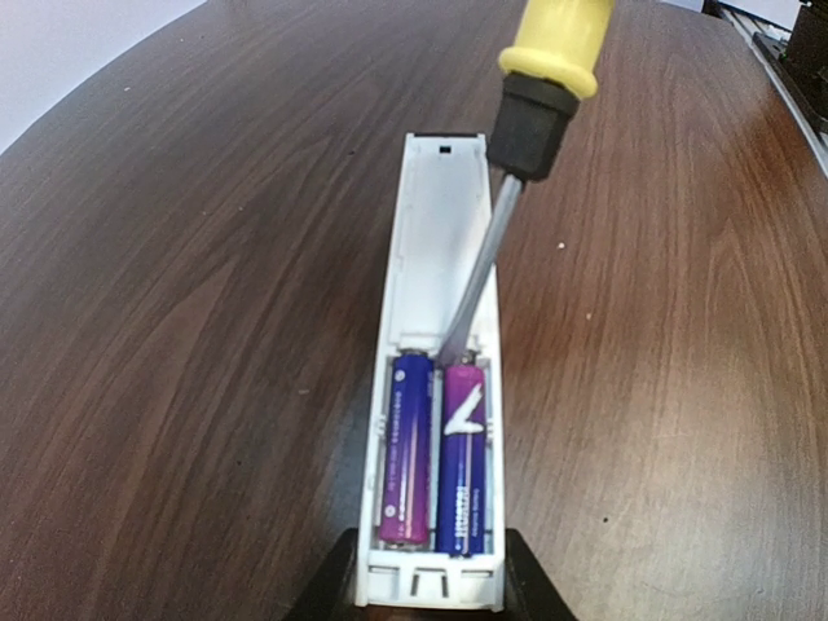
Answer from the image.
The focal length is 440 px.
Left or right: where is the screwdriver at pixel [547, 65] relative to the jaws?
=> right
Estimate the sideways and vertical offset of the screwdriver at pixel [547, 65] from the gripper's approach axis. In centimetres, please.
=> right by 2.0 / up by 10.1
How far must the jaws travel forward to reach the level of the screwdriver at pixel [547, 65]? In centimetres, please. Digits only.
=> 1.3
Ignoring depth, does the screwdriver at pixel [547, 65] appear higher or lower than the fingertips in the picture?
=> higher
